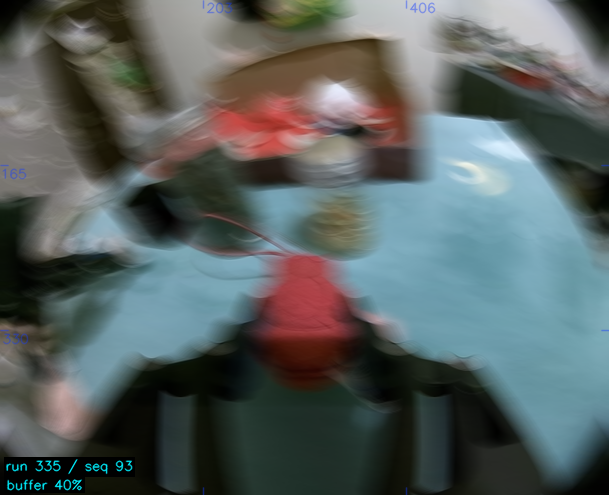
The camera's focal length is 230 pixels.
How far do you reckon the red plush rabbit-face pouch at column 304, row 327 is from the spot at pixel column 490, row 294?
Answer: 121 millimetres
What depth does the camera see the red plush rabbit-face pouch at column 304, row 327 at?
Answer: 92 millimetres
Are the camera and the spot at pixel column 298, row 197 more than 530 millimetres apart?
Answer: no
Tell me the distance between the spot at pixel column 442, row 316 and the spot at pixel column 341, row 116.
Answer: 302 millimetres
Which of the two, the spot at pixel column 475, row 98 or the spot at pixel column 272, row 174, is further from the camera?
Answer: the spot at pixel column 475, row 98
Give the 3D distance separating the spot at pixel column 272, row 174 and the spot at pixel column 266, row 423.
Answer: 218 millimetres
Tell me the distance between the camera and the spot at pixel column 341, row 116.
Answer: 309 millimetres
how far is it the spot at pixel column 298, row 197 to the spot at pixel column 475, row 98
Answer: 921 millimetres
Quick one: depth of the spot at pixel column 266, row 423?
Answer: 98 millimetres
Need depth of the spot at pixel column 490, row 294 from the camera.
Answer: 111 millimetres
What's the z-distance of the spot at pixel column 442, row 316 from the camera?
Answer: 115 millimetres
